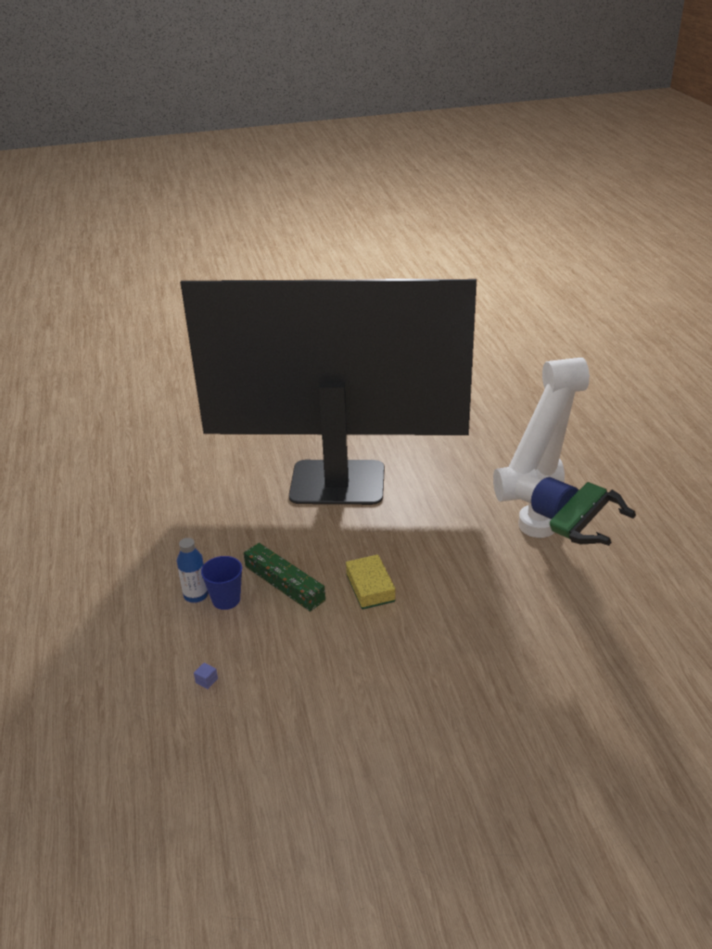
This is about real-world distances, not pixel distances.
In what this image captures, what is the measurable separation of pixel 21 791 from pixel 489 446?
4.305 feet

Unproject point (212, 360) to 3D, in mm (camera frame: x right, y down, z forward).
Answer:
(-312, -247, 1975)

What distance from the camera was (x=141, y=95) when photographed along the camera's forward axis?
14.682 ft

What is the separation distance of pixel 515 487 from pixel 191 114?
11.790 feet

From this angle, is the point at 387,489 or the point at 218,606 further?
the point at 387,489

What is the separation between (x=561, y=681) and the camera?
1646mm

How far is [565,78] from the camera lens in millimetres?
4911

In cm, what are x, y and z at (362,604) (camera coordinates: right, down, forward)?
(1.2, 25.9, 180.2)

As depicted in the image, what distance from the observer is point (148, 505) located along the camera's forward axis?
6.915ft

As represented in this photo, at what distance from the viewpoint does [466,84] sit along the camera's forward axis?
189.36 inches

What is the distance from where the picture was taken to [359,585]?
1.812 meters

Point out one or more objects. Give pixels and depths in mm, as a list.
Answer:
- monitor (333, 367): 1968 mm
- bottle (191, 572): 1792 mm

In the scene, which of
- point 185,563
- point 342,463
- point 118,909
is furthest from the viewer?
point 342,463

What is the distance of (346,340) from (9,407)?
1085 millimetres

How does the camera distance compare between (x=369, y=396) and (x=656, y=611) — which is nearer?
(x=656, y=611)

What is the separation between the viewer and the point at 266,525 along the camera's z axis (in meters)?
2.034

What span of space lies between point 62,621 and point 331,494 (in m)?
0.653

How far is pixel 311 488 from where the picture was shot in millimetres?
2125
